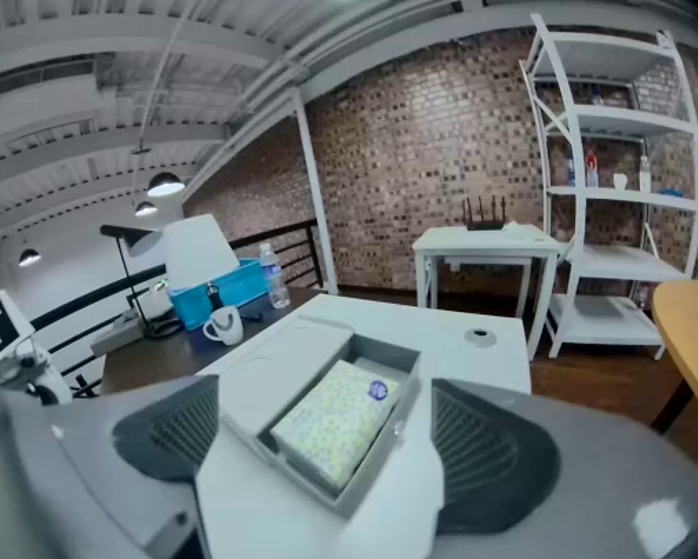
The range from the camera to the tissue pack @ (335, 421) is 19.0 cm.
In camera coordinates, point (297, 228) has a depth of 238.8 cm.
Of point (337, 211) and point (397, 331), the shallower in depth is point (397, 331).
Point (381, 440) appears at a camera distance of 20.3 cm.
